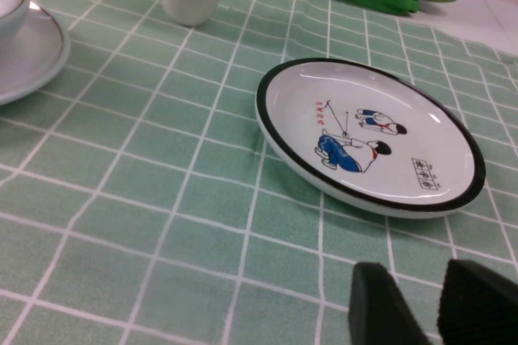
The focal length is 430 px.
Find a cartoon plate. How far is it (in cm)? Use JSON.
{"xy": [369, 139], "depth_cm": 36.4}
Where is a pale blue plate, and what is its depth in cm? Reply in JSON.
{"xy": [4, 72], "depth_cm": 31.2}
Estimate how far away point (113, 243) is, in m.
0.244
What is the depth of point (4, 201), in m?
0.247
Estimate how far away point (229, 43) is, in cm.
43.9
